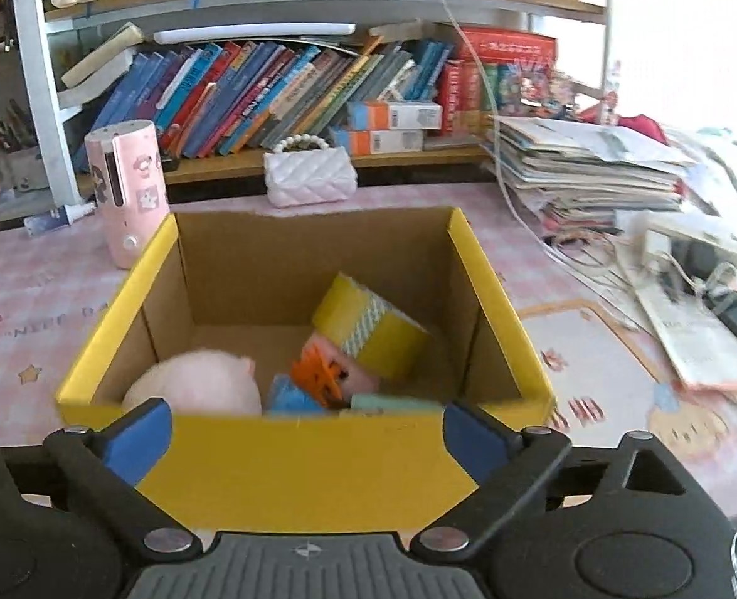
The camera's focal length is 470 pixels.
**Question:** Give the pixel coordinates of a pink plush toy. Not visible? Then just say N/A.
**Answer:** (196, 380)

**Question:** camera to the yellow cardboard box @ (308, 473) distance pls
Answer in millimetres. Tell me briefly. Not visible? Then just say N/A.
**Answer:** Close to 216 millimeters.

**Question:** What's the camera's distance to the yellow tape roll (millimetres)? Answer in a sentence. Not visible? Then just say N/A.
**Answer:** I'd say 320 millimeters.

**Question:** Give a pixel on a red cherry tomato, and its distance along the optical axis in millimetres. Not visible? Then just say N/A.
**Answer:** N/A

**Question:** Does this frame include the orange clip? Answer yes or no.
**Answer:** Yes

